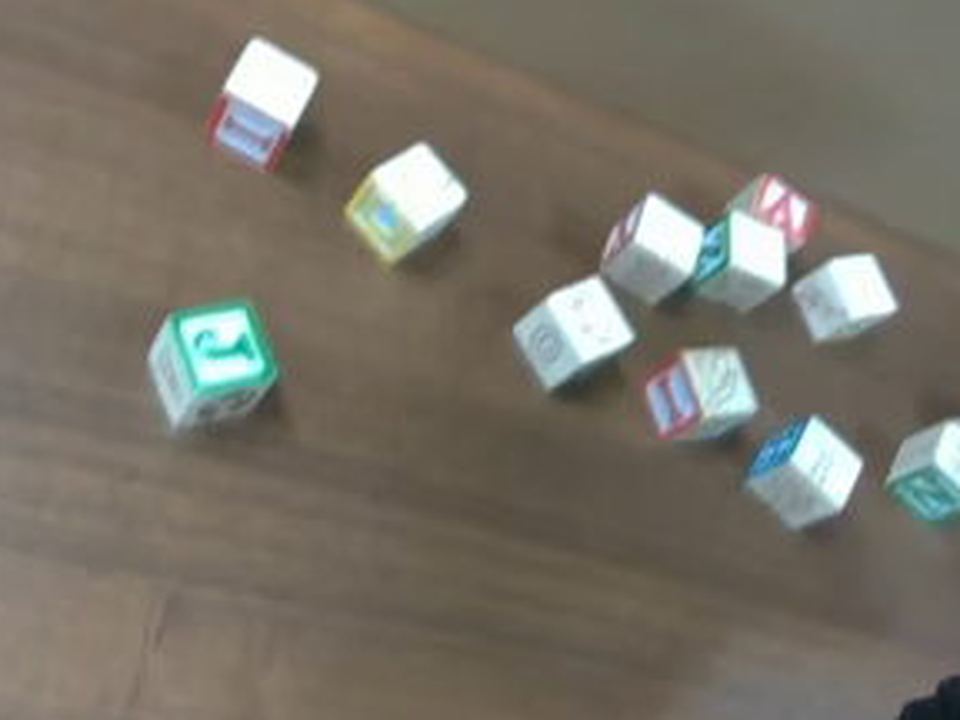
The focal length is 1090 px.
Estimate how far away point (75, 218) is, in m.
0.384
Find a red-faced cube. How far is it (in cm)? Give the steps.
Location: (268, 85)
Opposite edges: (234, 158), (286, 53)
Span in the image = sqrt((286 - 234)^2 + (158 - 53)^2) = 117 px
Real span: about 4.5 cm
Distance from the camera = focal length * real span / span in the image = 1090 * 4.5 / 117 = 41.9 cm
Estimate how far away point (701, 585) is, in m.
0.427
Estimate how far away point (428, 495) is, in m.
0.394
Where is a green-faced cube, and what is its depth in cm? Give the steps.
Location: (211, 358)
Opposite edges: (155, 375), (266, 352)
Span in the image = sqrt((266 - 155)^2 + (375 - 352)^2) = 113 px
Real span: about 3.9 cm
Distance from the camera = focal length * real span / span in the image = 1090 * 3.9 / 113 = 37.6 cm
